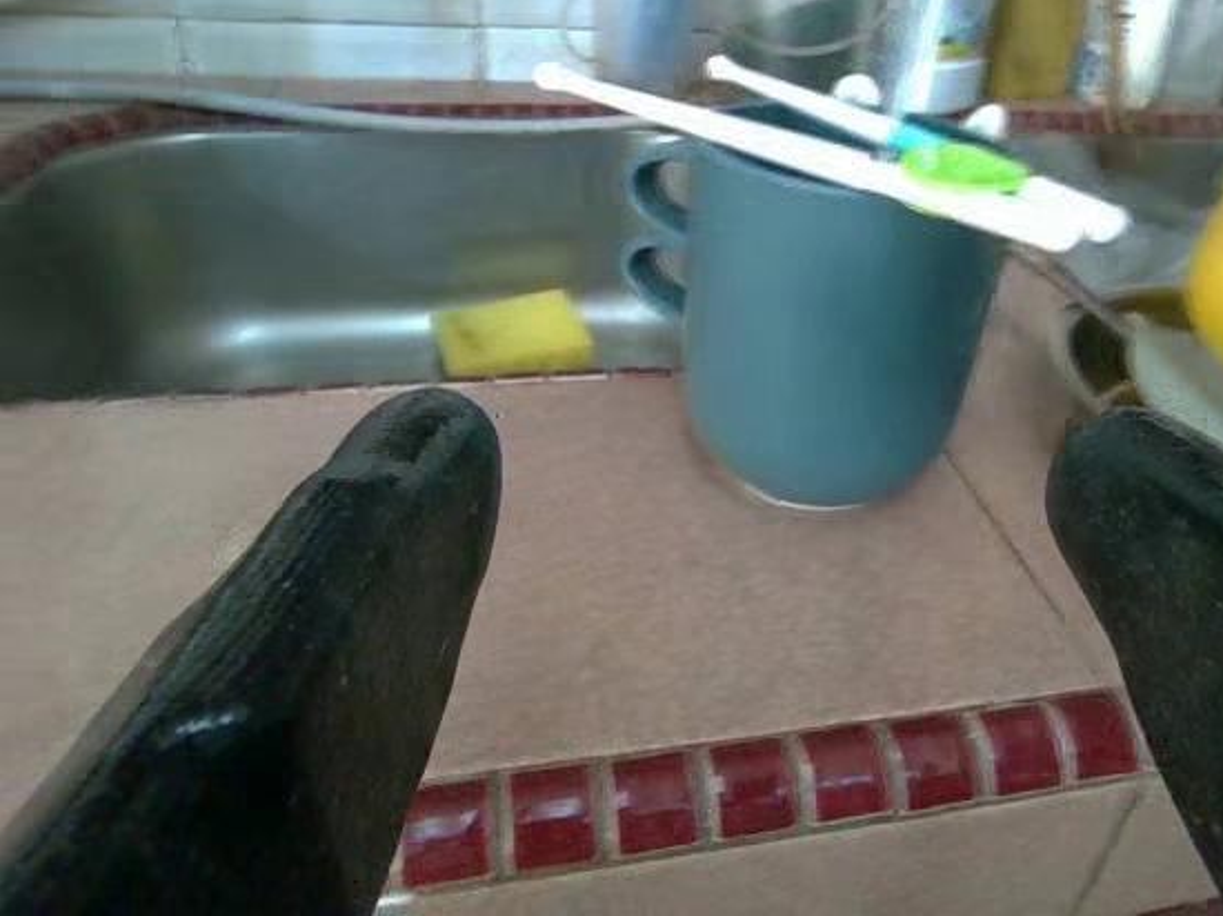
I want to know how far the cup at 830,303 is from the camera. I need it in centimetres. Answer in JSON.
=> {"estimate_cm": 20.8}
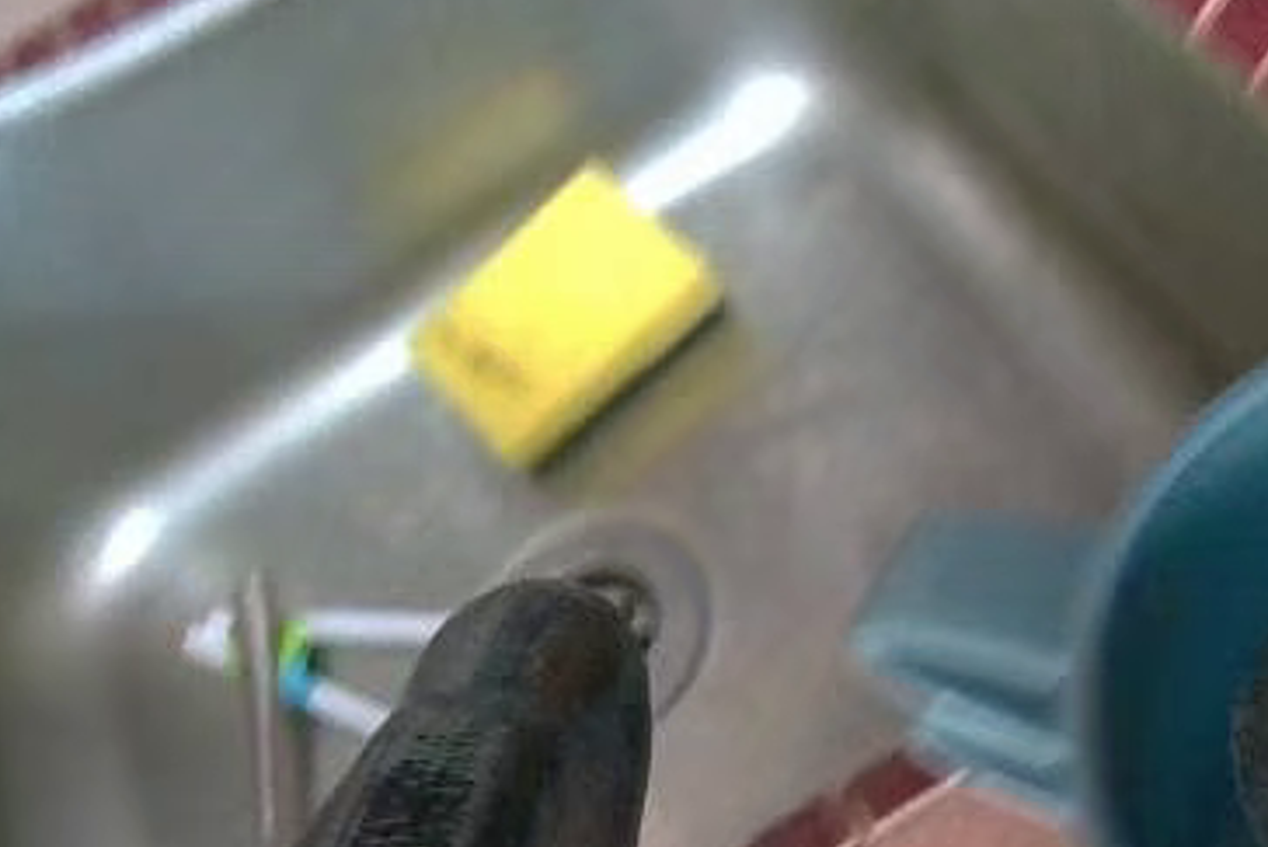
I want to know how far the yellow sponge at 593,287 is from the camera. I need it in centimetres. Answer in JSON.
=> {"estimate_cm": 46.8}
